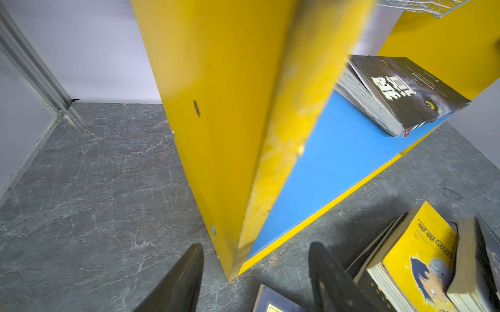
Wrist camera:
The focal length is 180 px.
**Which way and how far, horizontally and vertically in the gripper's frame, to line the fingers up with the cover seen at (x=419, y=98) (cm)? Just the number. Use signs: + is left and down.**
(-25.0, -4.1)

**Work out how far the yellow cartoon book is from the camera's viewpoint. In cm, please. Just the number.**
23.6

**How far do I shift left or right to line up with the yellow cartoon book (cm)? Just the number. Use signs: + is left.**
-21.3

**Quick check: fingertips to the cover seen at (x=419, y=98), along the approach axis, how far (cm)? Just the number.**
20.2

